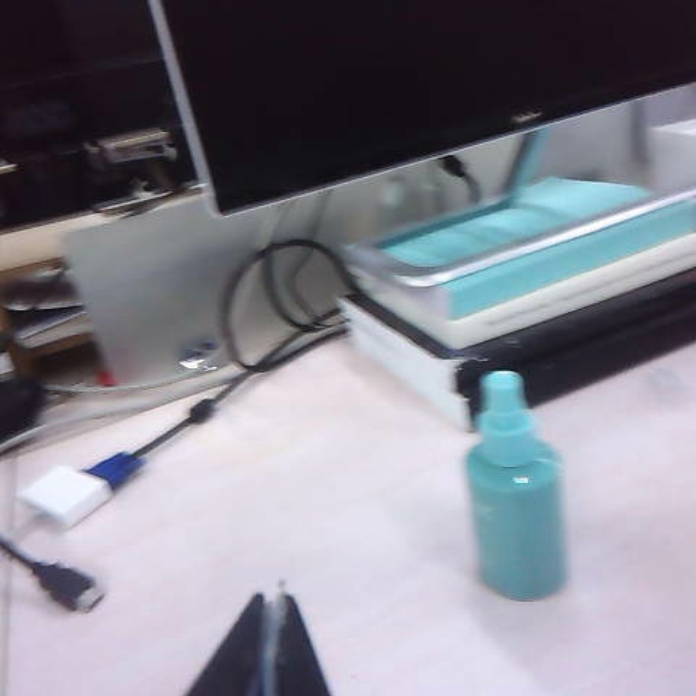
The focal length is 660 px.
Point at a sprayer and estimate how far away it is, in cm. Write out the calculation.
Pixel: (518, 506)
Endpoints: (469, 490), (560, 482)
Apparent size = sqrt((560 - 469)^2 + (490 - 482)^2) = 91 px
Real size: about 4.3 cm
Distance = focal length * real size / apparent size = 660 * 4.3 / 91 = 31.2 cm
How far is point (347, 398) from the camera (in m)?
0.561
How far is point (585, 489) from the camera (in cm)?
40.2
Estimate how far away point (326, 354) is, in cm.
64.9
